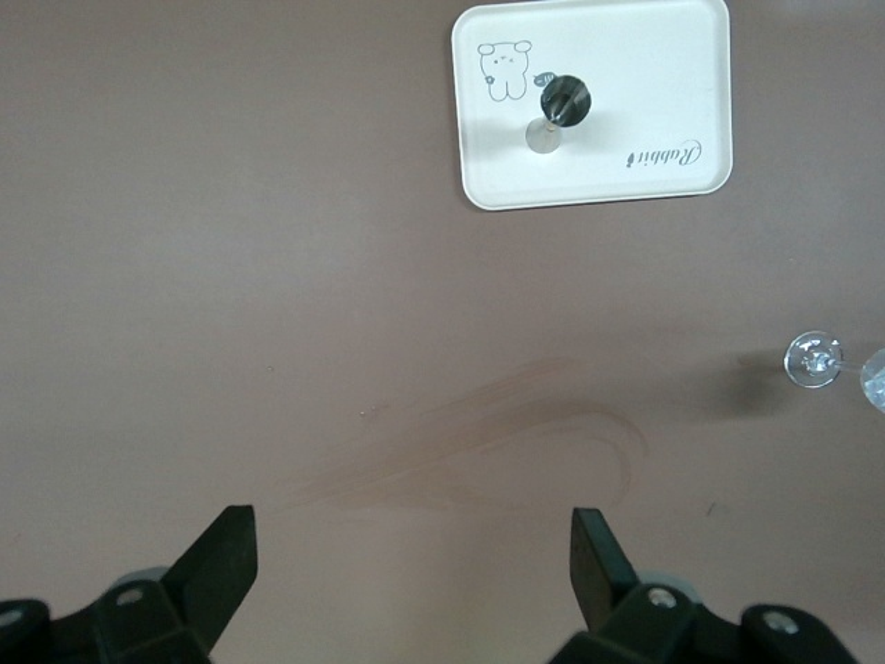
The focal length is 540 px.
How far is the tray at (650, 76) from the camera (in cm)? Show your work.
True size ~ 31.1 cm
Opposite edges: (456, 110), (731, 90)
Size in pixels = sqrt((731 - 456)**2 + (110 - 90)**2) = 276 px
Depth = focal length * true size / size in pixels = 540 * 31.1 / 276 = 60.8 cm
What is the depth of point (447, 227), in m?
0.618
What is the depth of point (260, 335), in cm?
63.0
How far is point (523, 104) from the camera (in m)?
0.602
